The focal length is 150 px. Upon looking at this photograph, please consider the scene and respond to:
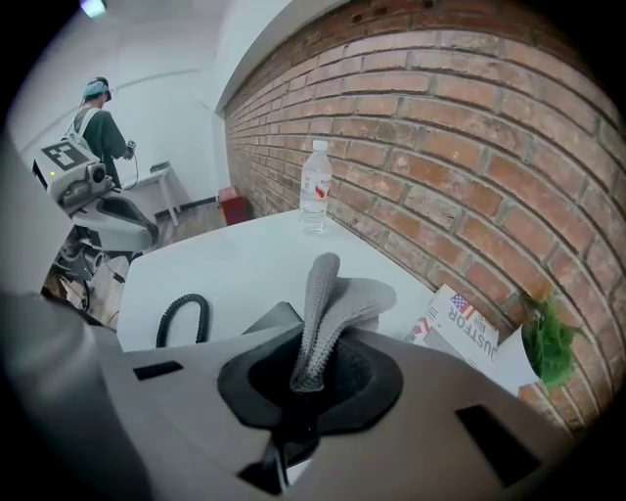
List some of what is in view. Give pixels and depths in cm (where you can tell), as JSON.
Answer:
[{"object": "person", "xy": [99, 121]}, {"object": "cloth", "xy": [328, 307], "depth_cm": 9.9}, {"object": "cord", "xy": [204, 314]}]

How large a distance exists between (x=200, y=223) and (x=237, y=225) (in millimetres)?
1967

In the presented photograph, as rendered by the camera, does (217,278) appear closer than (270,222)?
Yes

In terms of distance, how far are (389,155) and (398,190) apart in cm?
8.0

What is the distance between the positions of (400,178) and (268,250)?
1.101ft

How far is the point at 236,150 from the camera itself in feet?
4.311

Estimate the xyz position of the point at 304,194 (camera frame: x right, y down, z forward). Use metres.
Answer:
(-0.022, -0.128, 0.333)

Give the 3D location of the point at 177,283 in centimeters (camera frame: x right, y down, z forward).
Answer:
(-27.7, 6.9, 23.3)

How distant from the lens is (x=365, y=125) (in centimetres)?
28.3

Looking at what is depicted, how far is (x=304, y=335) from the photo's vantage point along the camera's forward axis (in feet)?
0.289

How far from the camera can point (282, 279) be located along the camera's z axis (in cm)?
28.0

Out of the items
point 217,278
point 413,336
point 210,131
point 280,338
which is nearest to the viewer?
point 280,338

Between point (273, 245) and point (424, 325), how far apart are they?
13.65 inches

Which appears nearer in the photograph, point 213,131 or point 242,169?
point 242,169

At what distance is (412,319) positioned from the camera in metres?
0.231

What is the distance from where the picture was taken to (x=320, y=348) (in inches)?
2.92

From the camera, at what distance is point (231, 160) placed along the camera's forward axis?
1.676 m

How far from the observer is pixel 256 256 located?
1.047 feet
